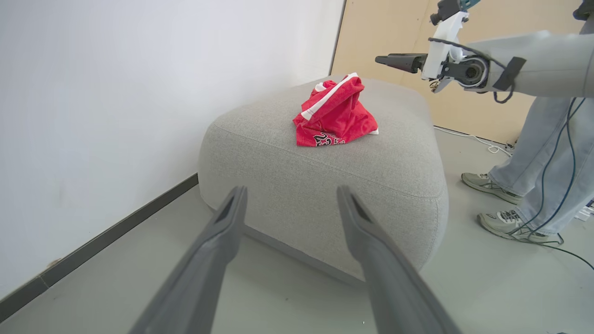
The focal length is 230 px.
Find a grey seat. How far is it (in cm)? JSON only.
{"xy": [324, 180], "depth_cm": 42.3}
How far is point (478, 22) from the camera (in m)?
1.404
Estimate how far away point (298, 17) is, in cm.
112.1
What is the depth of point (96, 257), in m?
0.540
